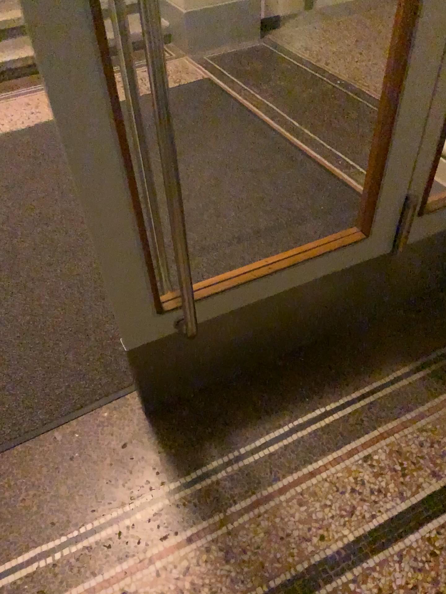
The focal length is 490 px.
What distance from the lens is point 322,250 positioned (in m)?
1.38

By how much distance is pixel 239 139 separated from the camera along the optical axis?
2.66 meters

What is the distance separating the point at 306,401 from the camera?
1.51 m

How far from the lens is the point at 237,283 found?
1.32 metres

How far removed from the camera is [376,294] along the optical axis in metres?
1.62

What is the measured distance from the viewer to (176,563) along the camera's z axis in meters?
1.22

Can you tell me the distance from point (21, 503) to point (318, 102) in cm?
258

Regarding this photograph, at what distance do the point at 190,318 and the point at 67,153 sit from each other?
481 mm

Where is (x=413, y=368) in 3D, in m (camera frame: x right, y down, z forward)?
(0.61, 0.25, 1.58)

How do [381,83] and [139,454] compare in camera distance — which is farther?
[139,454]

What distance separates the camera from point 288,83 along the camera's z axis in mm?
3129

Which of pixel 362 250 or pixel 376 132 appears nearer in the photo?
pixel 376 132

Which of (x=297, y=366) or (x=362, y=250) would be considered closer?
(x=362, y=250)

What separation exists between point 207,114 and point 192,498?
2.26m

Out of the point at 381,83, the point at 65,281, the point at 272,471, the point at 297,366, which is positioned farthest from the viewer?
the point at 65,281

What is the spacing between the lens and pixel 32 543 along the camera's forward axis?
1.26 m

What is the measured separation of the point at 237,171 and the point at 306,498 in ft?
5.27

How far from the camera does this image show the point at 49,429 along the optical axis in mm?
1483

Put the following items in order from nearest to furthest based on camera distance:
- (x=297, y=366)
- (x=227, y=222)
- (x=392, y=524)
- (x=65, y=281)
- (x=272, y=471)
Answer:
(x=392, y=524)
(x=272, y=471)
(x=297, y=366)
(x=65, y=281)
(x=227, y=222)

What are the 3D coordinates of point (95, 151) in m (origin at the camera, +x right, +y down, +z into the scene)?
(-0.23, -0.25, 0.88)

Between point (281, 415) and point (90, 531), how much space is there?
2.00ft

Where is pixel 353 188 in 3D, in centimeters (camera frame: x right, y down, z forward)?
(60, -47, 227)

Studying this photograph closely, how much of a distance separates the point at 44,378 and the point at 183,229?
2.57ft
